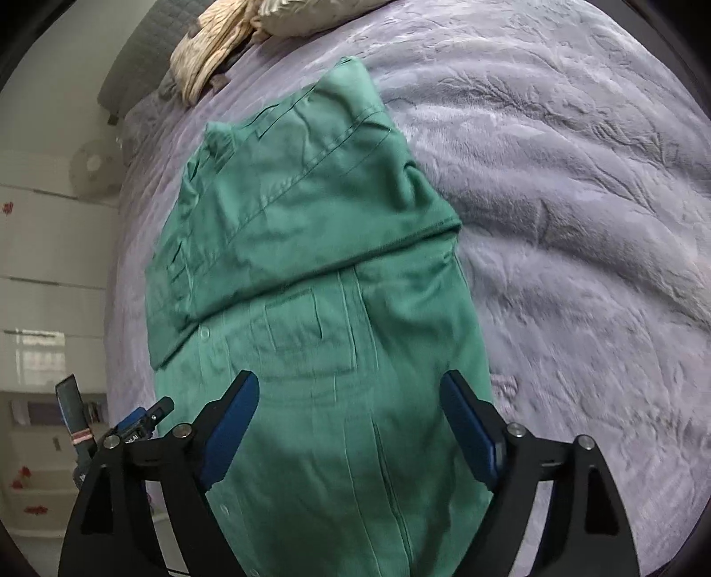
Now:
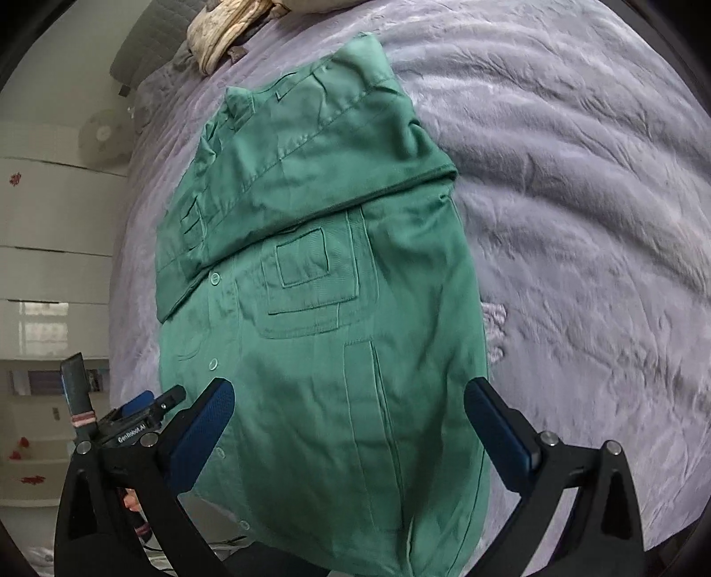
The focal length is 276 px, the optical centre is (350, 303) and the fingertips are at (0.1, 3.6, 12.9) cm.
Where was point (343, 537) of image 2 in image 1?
out of view
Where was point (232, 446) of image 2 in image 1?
[236, 506]
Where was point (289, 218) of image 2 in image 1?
[276, 279]
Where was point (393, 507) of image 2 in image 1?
[402, 570]
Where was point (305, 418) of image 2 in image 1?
[308, 489]
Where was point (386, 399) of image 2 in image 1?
[390, 476]
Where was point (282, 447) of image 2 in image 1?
[286, 511]
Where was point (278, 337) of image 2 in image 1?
[274, 406]
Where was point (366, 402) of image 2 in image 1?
[370, 479]
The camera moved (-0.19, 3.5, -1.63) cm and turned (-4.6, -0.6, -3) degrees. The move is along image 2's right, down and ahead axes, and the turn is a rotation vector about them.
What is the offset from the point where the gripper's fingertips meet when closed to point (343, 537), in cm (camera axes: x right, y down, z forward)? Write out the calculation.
Same point in image 1: out of view, so can't triangulate
Estimated depth ≈ 15.3 cm
Right of the camera ≈ -0.5 cm
Down from the camera ≈ 18.0 cm
Offset = (right, down, depth) - fingertips = (-0.5, 18.0, 15.3) - (0.1, 3.6, 12.9) = (-0.6, 14.4, 2.4) cm
Would closing now pinch that exact spot? no
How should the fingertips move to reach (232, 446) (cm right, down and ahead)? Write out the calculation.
Same point in image 1: (236, 506)
Lens distortion: too large to triangulate
Estimated depth ≈ 22.9 cm
Right of the camera ≈ -11.7 cm
Down from the camera ≈ 14.3 cm
Offset = (right, down, depth) - fingertips = (-11.7, 14.3, 22.9) - (0.1, 3.6, 12.9) = (-11.8, 10.7, 10.0) cm
Would closing now pinch that exact spot? no
